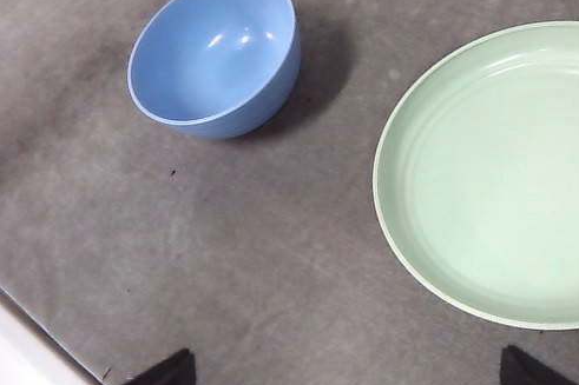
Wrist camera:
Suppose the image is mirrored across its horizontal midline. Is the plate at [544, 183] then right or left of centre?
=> right
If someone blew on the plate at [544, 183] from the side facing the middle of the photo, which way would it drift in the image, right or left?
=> right
